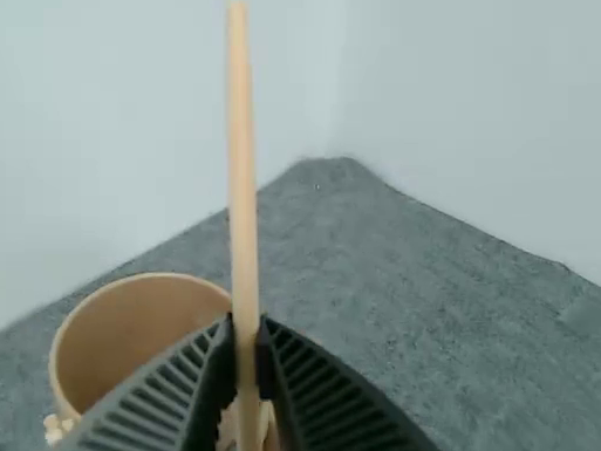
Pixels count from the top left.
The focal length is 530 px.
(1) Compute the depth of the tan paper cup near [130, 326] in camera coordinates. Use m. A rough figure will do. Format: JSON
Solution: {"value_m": 0.23}
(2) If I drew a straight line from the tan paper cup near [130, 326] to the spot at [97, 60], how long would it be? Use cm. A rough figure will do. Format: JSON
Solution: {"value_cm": 24}
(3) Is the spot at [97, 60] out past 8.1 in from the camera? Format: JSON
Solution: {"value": true}
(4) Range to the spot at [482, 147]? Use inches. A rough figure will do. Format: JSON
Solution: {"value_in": 21}
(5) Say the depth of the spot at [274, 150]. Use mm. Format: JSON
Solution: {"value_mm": 599}
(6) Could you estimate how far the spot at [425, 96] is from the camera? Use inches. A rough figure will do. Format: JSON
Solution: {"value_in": 21}
